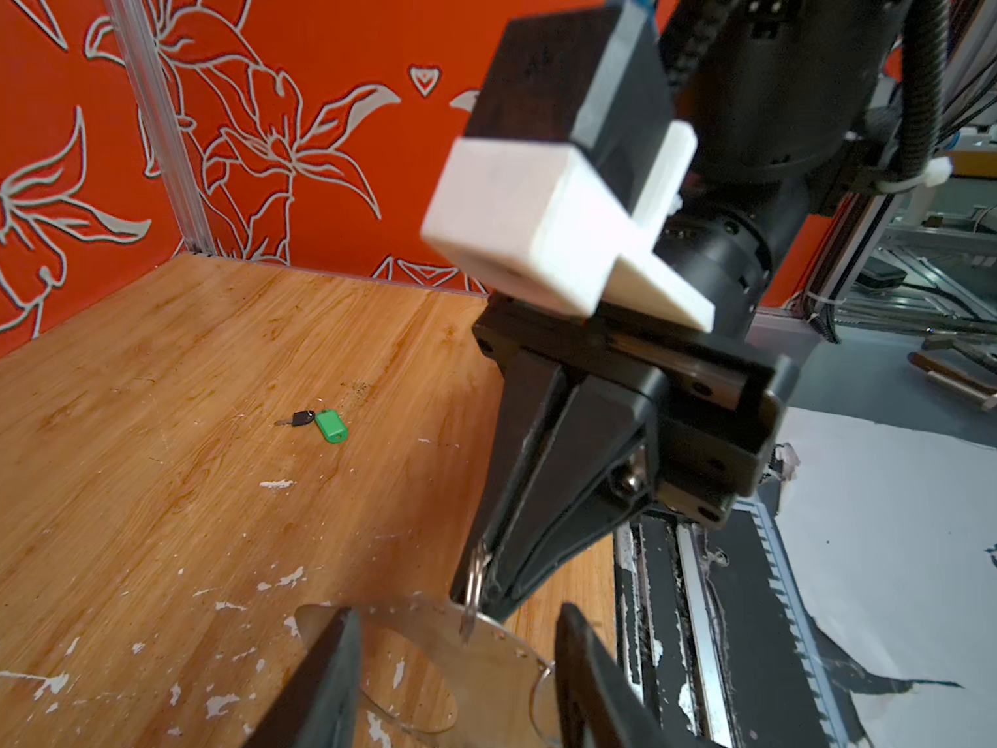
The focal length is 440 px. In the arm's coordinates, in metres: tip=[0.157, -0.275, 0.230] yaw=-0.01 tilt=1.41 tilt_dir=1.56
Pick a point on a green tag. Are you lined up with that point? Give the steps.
Green tag: pixel (329, 423)
Going straight down, the gripper lands: below the image
Gap right in the image ≈ -0.127 m
Gap up in the image ≈ 0.294 m
Image right, in the arm's axes = (cos(yaw), sin(yaw)) = (cos(-0.01), sin(-0.01)) = (1.000, -0.010)
Image up, in the arm's axes = (-sin(yaw), cos(yaw)) = (0.010, 1.000)
Move = gap right × image right + gap up × image up = -0.127 × (1.000, -0.010) + 0.294 × (0.010, 1.000) = (-0.124, 0.295) m
New position = tip + move = (0.157, -0.275) + (-0.124, 0.295) = (0.033, 0.020) m
Distance to move = √((-0.124)² + 0.295²) = 0.320 m
Lined up (within 0.02 m)? 0.320 ≥ 0.02, so no
